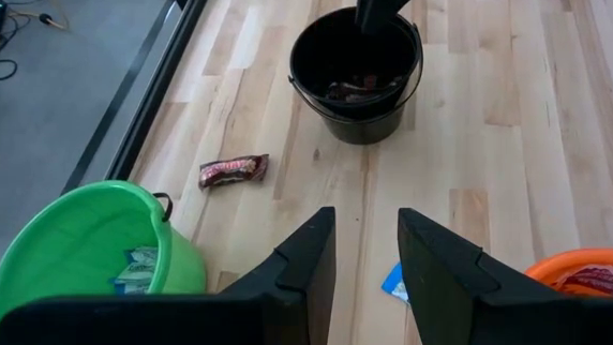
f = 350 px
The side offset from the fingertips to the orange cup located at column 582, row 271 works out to 16.7 centimeters to the right.
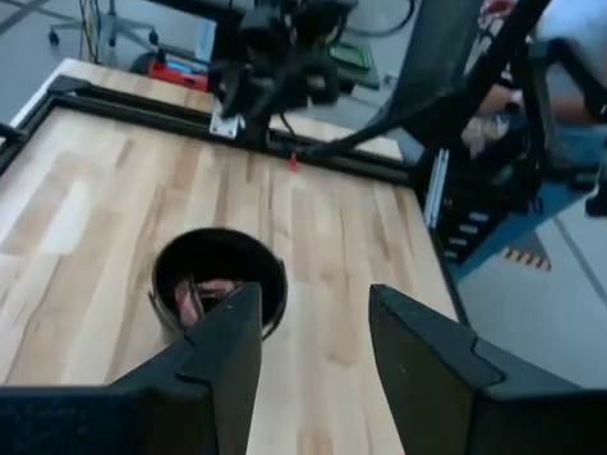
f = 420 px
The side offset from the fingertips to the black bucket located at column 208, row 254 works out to 9.9 centimeters to the left.
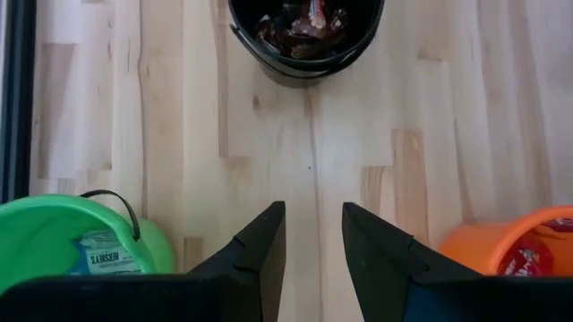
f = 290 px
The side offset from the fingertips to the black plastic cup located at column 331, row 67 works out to 3.0 centimeters to the right.
